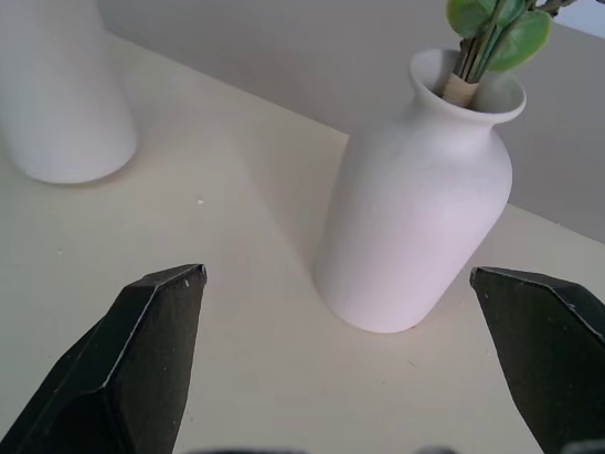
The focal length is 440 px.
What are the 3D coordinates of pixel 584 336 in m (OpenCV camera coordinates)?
(0.044, 0.017, 0.067)

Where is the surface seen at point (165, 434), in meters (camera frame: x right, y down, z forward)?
(-0.023, 0.034, 0.071)

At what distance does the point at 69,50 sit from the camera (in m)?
0.23

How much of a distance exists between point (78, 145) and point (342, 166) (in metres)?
0.17

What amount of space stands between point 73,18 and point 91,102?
0.05 m

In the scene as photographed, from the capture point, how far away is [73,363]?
0.200ft

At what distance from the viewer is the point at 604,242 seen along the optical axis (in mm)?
358

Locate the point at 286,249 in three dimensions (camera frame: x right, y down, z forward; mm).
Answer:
(-11, 15, 295)

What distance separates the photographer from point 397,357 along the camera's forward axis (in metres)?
0.26

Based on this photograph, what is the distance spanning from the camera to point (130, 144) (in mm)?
299

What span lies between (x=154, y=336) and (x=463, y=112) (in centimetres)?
14.6

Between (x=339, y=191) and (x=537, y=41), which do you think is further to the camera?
(x=339, y=191)

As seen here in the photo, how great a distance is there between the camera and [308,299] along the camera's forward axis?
0.27 meters

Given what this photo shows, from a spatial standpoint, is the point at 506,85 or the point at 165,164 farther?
the point at 165,164

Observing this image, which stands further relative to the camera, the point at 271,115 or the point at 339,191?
the point at 271,115

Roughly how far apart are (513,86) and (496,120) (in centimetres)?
2.5

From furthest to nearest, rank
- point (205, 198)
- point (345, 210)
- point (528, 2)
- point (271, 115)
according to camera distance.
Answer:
point (271, 115)
point (205, 198)
point (345, 210)
point (528, 2)

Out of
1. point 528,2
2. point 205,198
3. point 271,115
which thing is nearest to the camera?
point 528,2

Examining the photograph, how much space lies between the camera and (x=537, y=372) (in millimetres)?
77

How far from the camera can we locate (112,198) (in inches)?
11.74

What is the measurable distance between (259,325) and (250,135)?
17.7 centimetres

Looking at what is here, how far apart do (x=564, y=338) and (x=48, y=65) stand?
0.27 metres

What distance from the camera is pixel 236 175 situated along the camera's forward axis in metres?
0.33
